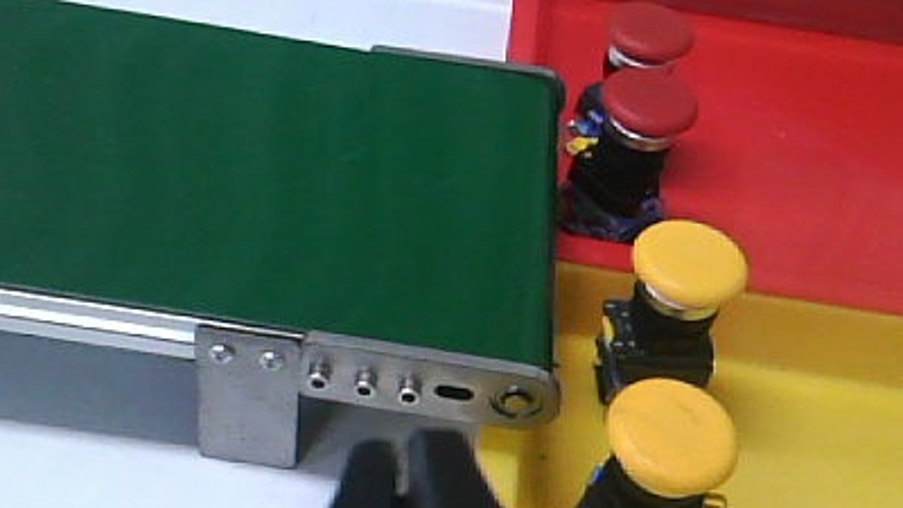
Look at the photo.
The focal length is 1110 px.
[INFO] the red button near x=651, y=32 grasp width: 34 mm
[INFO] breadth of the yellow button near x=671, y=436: 35 mm
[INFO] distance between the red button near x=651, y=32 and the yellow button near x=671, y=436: 201 mm
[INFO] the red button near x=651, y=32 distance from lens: 460 mm
